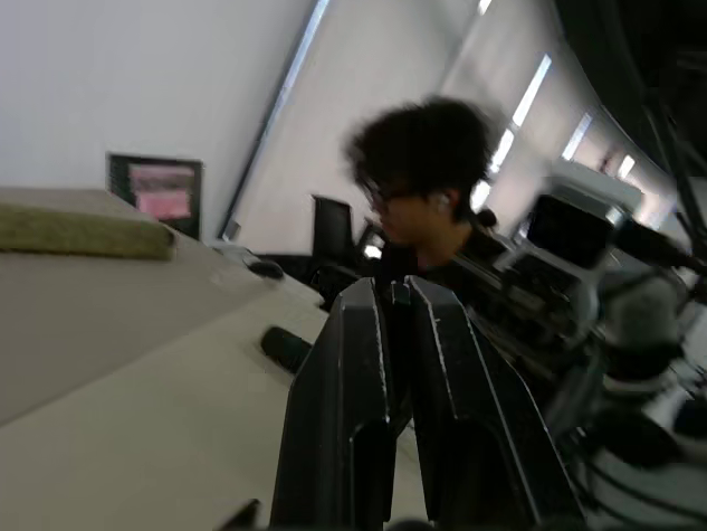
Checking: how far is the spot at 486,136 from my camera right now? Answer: 0.792 m
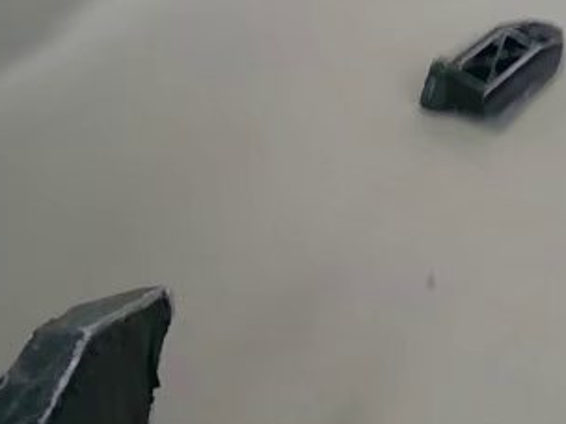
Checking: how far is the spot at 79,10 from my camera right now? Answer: 0.300 m
